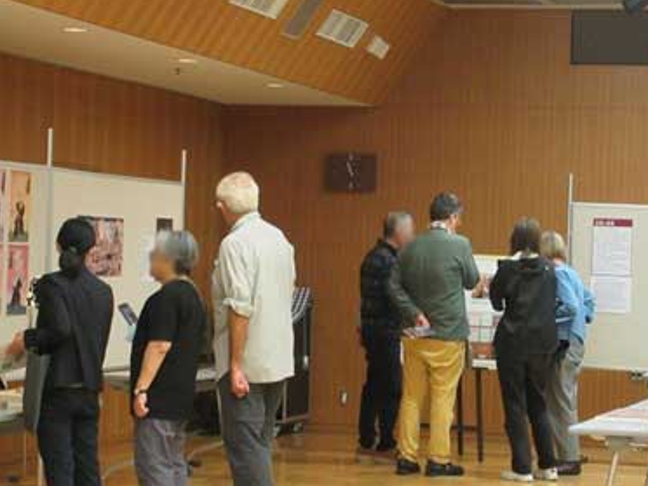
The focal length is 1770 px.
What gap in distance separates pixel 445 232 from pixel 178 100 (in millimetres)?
3189

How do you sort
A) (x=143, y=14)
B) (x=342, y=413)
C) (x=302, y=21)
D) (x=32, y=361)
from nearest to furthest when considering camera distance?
1. (x=32, y=361)
2. (x=143, y=14)
3. (x=302, y=21)
4. (x=342, y=413)

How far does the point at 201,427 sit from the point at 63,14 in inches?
188

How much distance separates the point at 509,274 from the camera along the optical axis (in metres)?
10.6

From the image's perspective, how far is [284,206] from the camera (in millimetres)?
13859

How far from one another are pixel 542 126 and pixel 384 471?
3.42 meters

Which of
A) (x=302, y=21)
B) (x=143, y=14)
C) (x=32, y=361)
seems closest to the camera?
(x=32, y=361)

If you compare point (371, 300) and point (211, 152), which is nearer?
point (371, 300)

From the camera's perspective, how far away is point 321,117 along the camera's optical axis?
13761 millimetres

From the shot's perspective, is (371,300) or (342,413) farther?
(342,413)

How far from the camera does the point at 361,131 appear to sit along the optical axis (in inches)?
538

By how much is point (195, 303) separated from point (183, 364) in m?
0.27

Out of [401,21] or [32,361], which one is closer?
[32,361]

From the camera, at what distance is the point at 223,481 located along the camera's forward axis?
408 inches

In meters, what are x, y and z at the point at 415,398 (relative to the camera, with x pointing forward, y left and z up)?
(10.81, -0.56, -0.95)

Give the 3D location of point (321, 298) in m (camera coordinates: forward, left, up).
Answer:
(13.73, 0.02, -0.43)

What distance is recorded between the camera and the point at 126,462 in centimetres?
975

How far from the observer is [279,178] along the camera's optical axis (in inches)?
546

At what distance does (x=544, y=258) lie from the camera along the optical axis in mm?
10706

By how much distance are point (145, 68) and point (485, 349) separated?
2.93 meters

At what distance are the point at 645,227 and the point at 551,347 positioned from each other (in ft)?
4.52

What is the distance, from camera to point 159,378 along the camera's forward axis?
7.55m

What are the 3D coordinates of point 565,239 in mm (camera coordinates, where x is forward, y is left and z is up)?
(13011, -1773, 26)
